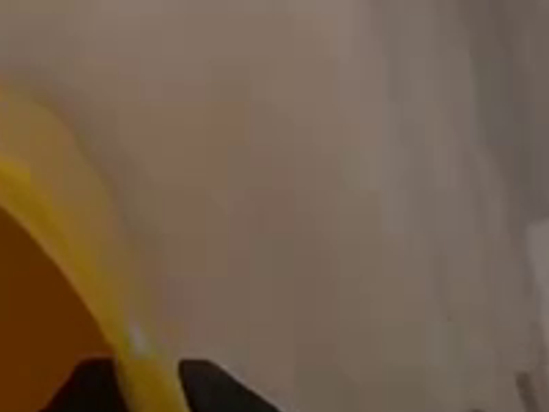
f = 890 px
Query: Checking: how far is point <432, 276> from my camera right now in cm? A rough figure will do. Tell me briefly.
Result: Close to 32 cm.
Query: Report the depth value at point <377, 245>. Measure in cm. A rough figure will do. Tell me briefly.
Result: Close to 17 cm.
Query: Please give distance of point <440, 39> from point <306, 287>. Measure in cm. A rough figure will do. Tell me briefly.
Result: About 16 cm, straight-line.
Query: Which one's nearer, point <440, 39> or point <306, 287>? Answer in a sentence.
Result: Point <306, 287> is nearer the lens.
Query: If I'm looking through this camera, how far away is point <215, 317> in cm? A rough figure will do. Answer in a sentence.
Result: Point <215, 317> sits about 17 cm away.
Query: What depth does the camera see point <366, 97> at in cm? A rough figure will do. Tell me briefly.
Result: Depth: 17 cm.
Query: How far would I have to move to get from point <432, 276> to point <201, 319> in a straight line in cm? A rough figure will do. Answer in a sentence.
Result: That's roughly 16 cm.
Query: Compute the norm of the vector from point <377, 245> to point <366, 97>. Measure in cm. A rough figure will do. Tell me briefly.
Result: Around 3 cm, point to point.
